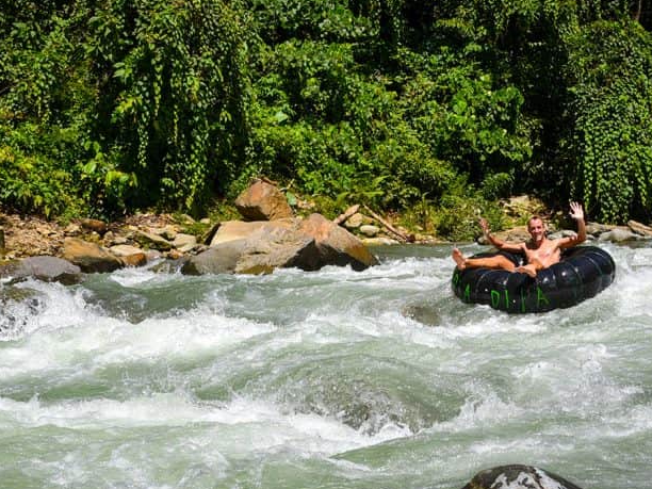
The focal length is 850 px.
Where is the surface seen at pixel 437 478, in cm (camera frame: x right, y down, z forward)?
(56, 117, 425)

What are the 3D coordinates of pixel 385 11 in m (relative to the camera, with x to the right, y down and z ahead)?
(1.08, -4.29, 15.91)

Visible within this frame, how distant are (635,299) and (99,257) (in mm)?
5894

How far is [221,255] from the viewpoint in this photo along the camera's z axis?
9.76 metres

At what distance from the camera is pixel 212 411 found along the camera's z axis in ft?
17.8

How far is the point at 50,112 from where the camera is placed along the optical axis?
13.4m

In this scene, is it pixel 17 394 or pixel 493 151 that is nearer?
pixel 17 394

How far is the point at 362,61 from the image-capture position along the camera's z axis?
52.1 feet

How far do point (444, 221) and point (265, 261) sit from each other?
4.54m

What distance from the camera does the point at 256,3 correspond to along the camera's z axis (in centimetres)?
1537

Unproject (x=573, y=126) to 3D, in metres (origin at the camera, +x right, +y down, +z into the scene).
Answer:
(4.11, -1.96, 14.38)

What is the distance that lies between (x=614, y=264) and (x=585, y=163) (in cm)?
599

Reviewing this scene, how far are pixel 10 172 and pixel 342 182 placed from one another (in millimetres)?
5044

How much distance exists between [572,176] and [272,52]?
5.46m

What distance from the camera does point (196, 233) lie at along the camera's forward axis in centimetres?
1176

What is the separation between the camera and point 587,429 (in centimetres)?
488

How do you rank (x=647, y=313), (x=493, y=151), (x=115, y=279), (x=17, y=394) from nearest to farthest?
(x=17, y=394) → (x=647, y=313) → (x=115, y=279) → (x=493, y=151)

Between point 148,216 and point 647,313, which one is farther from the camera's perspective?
point 148,216

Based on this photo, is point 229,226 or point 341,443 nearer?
point 341,443

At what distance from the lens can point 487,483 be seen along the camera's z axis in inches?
133

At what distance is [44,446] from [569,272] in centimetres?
491

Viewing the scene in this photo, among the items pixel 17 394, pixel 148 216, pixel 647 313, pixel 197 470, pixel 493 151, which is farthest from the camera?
pixel 493 151

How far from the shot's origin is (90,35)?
525 inches
